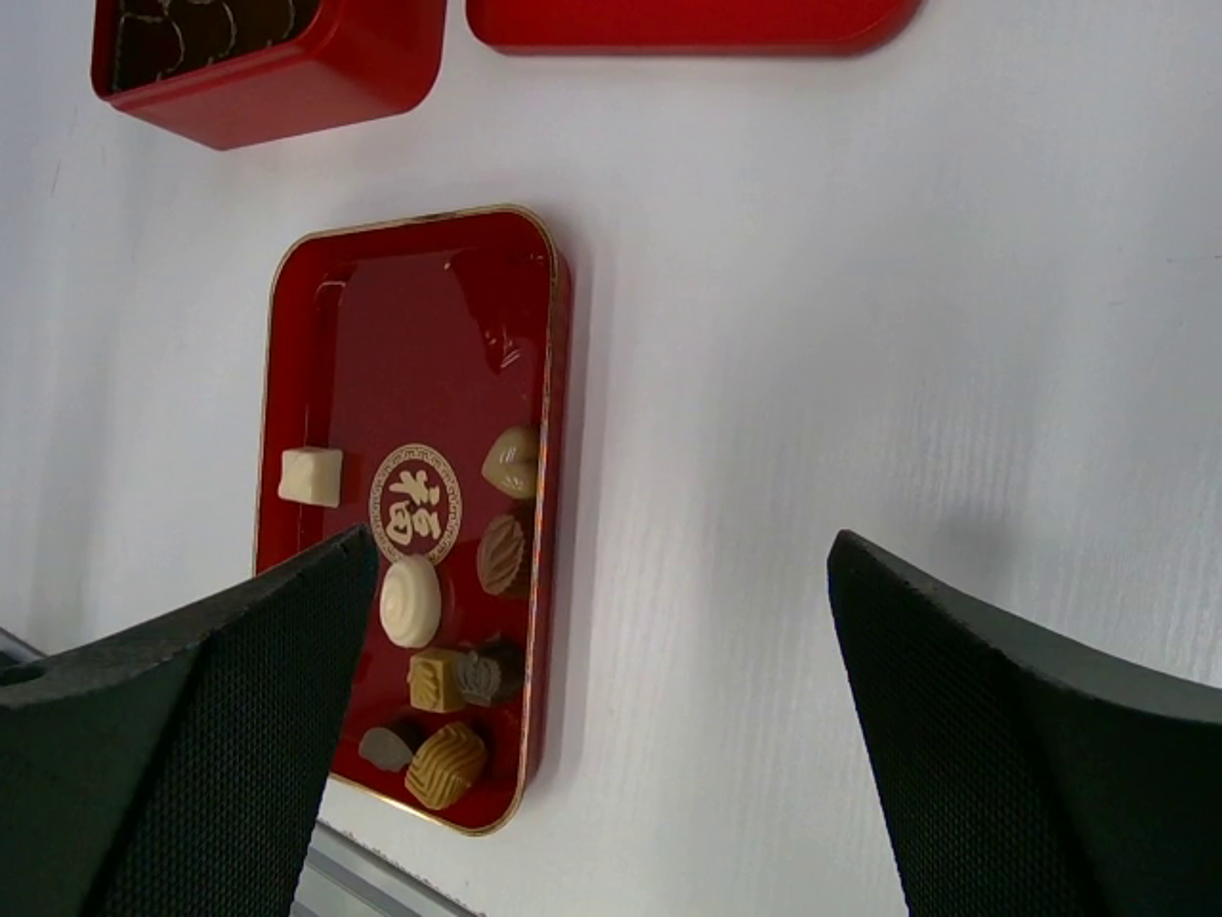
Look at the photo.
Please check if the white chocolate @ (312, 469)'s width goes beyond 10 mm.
yes
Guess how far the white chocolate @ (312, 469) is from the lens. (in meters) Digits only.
0.338
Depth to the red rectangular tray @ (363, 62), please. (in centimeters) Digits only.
30.6
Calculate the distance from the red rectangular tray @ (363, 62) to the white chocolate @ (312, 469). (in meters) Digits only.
0.175
